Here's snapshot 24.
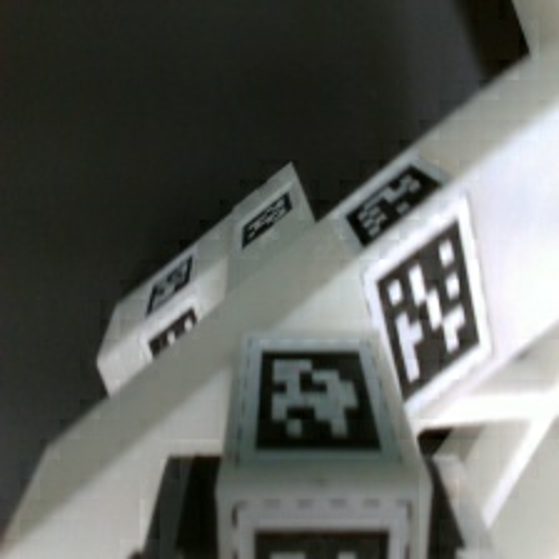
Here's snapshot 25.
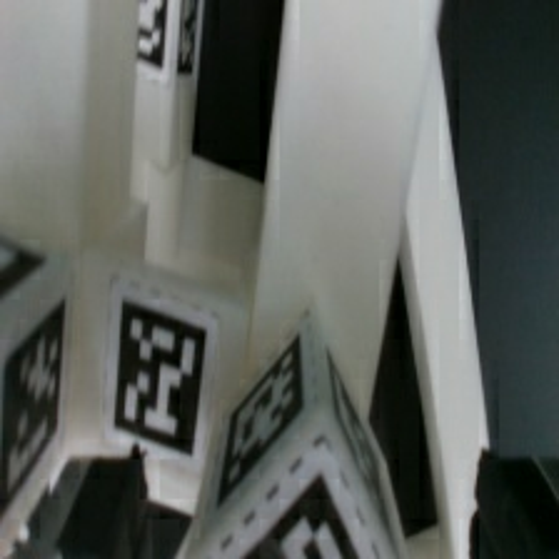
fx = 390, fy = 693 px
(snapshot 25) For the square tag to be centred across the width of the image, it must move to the right.
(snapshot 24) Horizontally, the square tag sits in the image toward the right.
